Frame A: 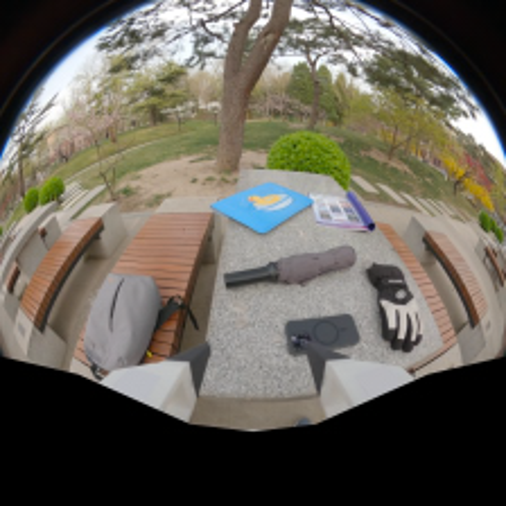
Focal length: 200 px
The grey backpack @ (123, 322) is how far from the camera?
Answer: It's roughly 56.2 cm from the lens.
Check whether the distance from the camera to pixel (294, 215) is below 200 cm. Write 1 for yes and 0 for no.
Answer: 1
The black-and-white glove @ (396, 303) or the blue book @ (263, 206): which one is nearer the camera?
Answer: The black-and-white glove is closer.
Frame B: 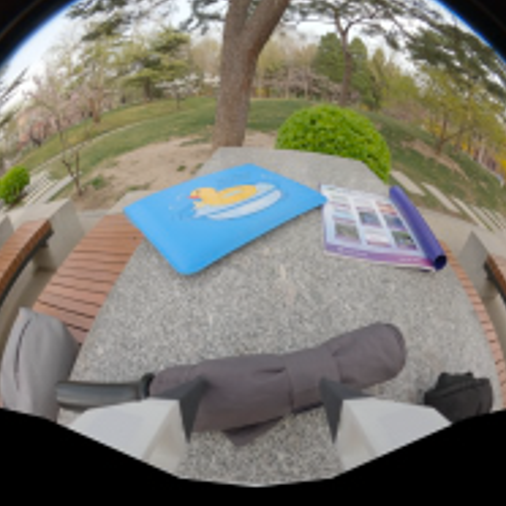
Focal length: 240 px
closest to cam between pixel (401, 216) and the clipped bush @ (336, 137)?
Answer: Pixel (401, 216) is closer.
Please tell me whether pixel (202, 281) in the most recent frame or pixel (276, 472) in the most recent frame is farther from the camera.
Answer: Pixel (202, 281) in the most recent frame, I'd say.
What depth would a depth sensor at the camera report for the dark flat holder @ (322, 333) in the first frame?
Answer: It's about 34.2 cm away.
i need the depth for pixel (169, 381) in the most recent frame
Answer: Its depth is about 15.9 cm.
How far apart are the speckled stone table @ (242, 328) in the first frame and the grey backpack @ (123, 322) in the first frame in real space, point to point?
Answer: The distance is about 49.9 cm.
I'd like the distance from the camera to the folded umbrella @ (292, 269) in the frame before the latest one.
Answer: The depth is 43.8 cm.
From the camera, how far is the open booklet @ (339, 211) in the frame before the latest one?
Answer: That's 74.5 cm.
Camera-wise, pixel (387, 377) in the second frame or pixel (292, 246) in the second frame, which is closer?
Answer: That's pixel (387, 377) in the second frame.
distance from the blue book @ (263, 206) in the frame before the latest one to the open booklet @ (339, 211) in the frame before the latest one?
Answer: Approximately 32.7 cm.
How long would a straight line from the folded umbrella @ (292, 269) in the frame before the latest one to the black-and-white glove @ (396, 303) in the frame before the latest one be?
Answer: Somewhere around 27.1 cm.
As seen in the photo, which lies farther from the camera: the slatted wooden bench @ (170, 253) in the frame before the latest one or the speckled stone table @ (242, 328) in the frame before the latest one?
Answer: The slatted wooden bench.
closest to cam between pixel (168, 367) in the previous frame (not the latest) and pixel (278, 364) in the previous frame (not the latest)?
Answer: Pixel (168, 367) in the previous frame (not the latest).
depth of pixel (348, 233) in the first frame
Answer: 62.6 cm, roughly.
